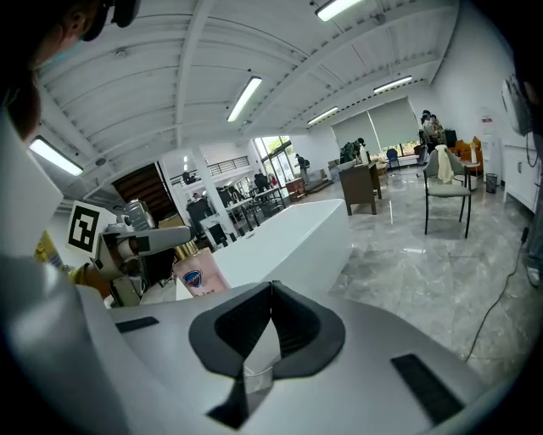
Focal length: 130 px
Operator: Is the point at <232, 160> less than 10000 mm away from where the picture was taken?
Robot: yes
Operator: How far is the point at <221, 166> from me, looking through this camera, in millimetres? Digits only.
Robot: 4519
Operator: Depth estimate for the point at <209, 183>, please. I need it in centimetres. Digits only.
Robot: 296.4
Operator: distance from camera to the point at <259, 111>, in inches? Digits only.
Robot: 102.0
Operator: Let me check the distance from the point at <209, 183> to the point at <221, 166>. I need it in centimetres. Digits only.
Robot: 195.5
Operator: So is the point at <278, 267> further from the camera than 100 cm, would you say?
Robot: no
